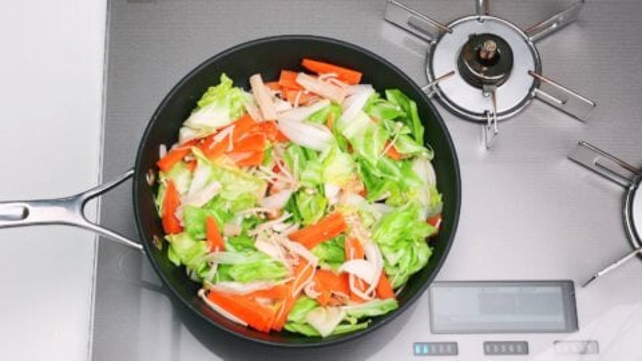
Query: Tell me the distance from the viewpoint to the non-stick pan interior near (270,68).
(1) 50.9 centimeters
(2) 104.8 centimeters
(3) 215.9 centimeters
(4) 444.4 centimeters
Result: (2) 104.8 centimeters
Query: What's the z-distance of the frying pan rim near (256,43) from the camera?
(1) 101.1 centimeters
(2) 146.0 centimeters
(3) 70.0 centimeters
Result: (1) 101.1 centimeters
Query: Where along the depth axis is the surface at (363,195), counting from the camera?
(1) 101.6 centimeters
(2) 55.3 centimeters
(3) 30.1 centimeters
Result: (1) 101.6 centimeters
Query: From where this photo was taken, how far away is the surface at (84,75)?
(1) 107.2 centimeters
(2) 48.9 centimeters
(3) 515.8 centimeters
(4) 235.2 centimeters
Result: (1) 107.2 centimeters
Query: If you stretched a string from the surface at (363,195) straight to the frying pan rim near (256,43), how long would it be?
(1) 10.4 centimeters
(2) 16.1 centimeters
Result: (2) 16.1 centimeters
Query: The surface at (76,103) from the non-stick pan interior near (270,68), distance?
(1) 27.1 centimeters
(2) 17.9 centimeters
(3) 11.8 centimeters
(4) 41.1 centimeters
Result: (2) 17.9 centimeters
